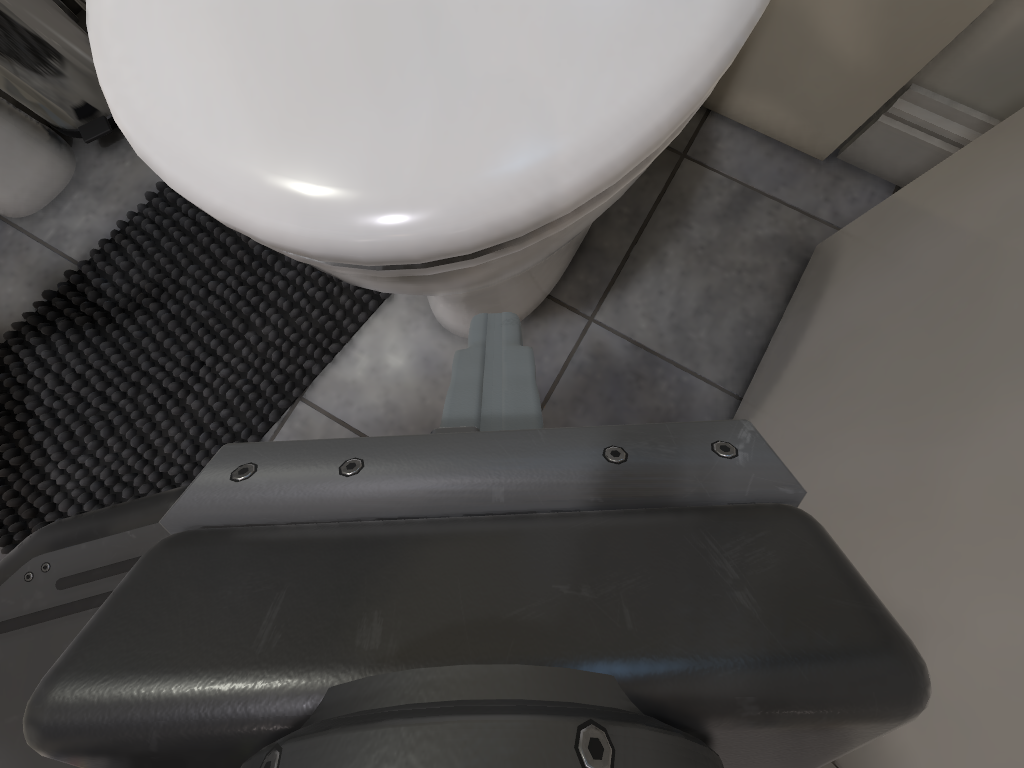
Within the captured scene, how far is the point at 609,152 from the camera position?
180mm

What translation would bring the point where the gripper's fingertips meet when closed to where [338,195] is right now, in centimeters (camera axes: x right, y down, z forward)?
(-7.4, -6.6, 1.3)

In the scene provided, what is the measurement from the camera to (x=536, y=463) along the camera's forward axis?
0.071m

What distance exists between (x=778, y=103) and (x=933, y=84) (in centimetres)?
18.6

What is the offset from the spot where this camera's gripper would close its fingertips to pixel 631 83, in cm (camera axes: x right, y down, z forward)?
(6.4, -12.2, 1.9)

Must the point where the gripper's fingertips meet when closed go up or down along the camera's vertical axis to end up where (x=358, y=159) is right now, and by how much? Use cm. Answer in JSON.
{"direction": "up", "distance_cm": 8.3}

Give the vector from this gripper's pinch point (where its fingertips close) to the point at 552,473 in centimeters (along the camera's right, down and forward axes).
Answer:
(1.4, 3.8, -9.3)

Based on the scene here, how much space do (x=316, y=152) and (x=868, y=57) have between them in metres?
0.757

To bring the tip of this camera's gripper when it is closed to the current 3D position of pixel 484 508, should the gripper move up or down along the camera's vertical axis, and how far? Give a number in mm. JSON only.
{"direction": "down", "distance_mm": 43}

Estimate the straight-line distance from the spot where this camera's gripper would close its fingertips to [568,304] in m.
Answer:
0.495

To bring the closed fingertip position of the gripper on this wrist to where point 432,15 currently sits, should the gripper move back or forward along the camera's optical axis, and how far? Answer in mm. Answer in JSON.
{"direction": "forward", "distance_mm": 24}

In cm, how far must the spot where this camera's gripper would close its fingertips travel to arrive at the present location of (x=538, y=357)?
46.1

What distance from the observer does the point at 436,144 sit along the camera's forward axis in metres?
0.177

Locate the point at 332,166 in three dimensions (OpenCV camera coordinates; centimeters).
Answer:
(-8.4, -10.1, 17.6)

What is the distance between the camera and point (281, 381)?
0.607 m

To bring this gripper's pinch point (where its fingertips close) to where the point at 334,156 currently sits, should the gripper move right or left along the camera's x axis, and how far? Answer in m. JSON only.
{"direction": "left", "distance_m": 0.076}

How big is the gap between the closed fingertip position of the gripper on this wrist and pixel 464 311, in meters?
0.391

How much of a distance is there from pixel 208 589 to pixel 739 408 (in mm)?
650

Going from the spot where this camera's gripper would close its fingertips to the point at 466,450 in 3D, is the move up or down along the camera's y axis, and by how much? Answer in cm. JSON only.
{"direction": "down", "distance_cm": 3.5}

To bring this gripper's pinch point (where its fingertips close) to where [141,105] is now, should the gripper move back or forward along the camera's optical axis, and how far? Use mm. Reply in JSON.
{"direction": "forward", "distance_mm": 23}
